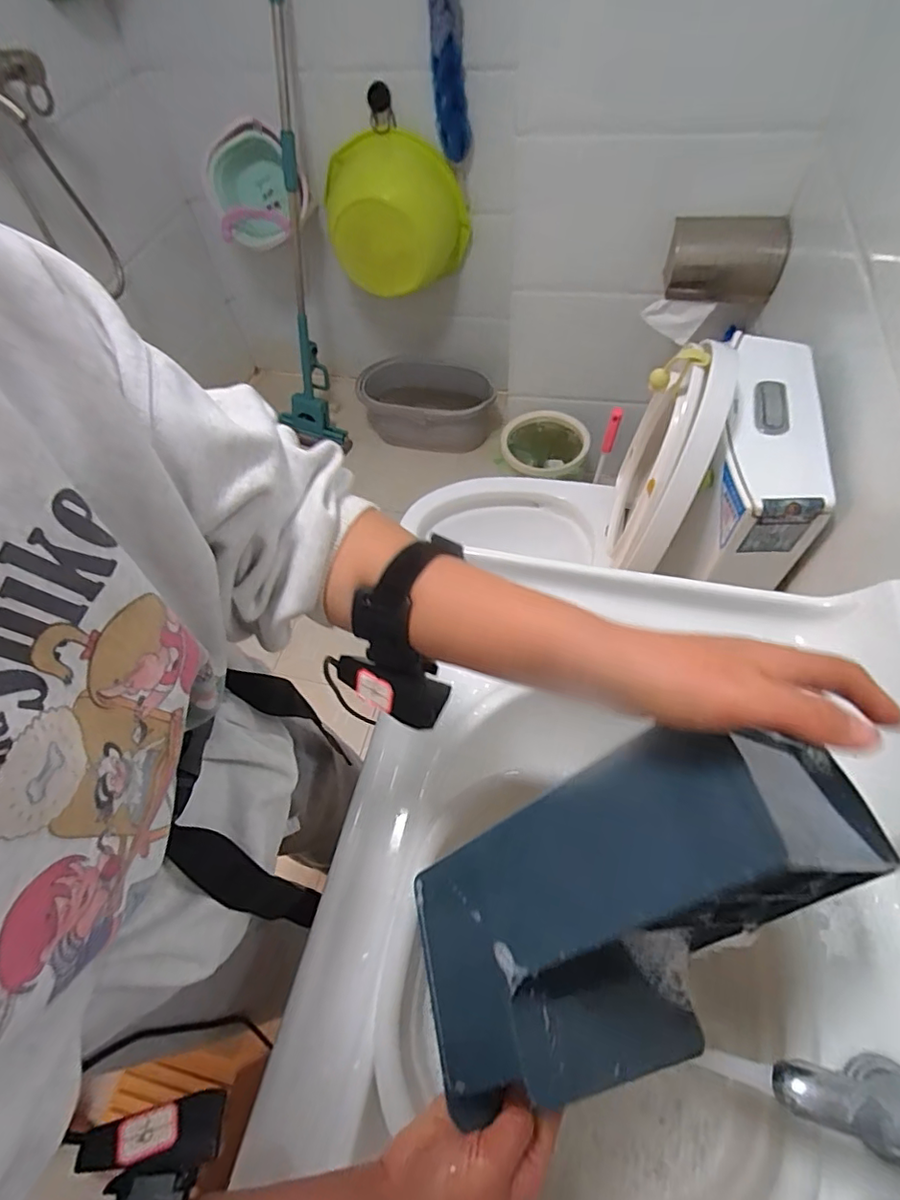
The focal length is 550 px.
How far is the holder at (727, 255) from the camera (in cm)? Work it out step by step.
Opposite edges: (666, 260), (787, 260)
Physical size ≈ 24.7 cm
Size in the image = 787 − 666 = 121 px
Depth = focal length × physical size ÷ size in the image = 550 × 24.7 ÷ 121 = 112.3 cm
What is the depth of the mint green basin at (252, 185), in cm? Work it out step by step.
Opposite edges: (242, 121), (260, 251)
Physical size ≈ 35.9 cm
Size in the image = √((260 − 242)² + (251 − 121)²) = 131 px
Depth = focal length × physical size ÷ size in the image = 550 × 35.9 ÷ 131 = 150.7 cm
